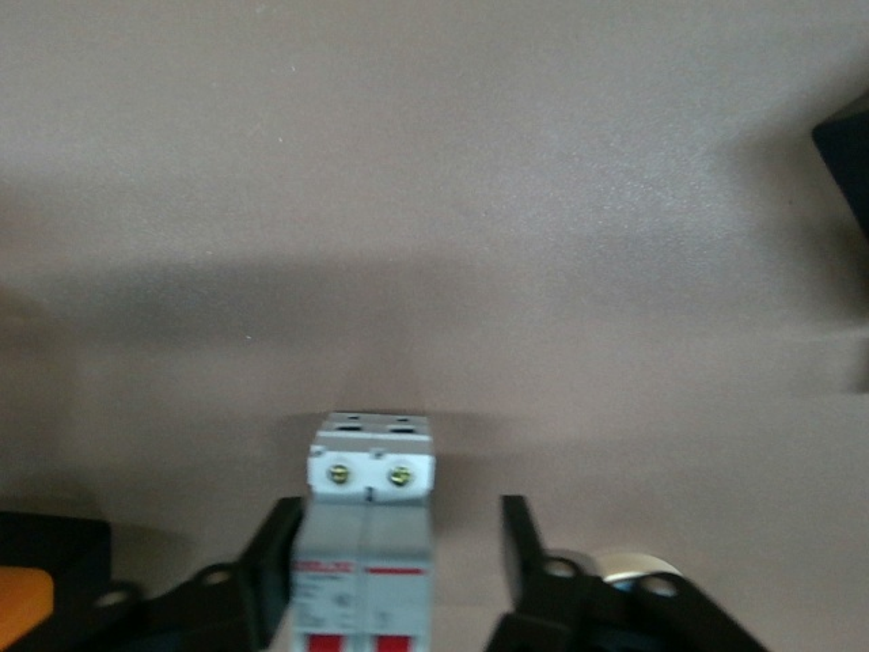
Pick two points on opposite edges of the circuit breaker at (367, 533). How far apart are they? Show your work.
True span: about 3.5 cm
Endpoints: (299, 531), (431, 535)
Span in pixels = sqrt((431 - 299)^2 + (535 - 531)^2) = 132 px
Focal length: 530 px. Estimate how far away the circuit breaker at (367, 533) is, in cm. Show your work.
Distance = focal length * true span / span in pixels = 530 * 3.5 / 132 = 14.1 cm
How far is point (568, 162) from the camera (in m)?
0.179
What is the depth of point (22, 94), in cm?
17.5
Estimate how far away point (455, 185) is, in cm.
18.0
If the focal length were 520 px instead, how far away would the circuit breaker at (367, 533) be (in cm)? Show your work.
Distance = focal length * true span / span in pixels = 520 * 3.5 / 132 = 13.8 cm
